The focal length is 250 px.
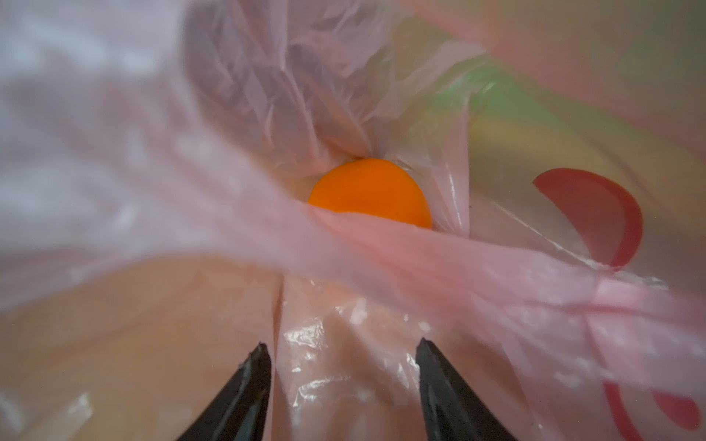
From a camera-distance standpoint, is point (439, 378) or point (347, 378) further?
point (347, 378)

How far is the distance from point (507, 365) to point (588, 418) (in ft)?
0.102

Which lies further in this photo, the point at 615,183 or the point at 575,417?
the point at 615,183

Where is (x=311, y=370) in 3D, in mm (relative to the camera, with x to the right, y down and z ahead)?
(-18, 79, 132)

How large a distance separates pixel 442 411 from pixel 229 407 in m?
0.062

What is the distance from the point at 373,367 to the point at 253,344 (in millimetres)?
72

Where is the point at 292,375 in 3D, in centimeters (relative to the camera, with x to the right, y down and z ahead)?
(-2.8, 8.1, 13.3)

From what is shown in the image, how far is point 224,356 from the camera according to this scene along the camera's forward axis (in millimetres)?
147

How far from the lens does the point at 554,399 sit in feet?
0.364

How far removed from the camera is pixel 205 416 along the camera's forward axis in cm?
6.2

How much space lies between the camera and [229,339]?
15.2 cm

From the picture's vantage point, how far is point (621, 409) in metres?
0.106

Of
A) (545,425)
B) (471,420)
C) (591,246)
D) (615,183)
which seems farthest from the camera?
(615,183)

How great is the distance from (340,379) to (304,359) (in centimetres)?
2.2

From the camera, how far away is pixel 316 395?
125 mm

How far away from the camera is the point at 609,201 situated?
0.540ft

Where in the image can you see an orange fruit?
[370,193]

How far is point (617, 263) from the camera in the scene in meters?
0.141
